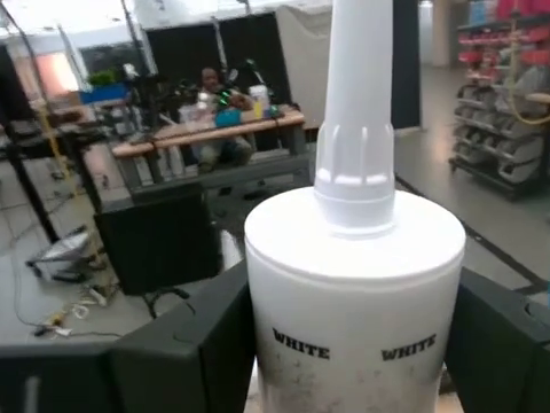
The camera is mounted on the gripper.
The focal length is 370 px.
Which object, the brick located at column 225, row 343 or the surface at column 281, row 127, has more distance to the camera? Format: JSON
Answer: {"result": null}
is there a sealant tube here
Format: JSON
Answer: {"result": true}
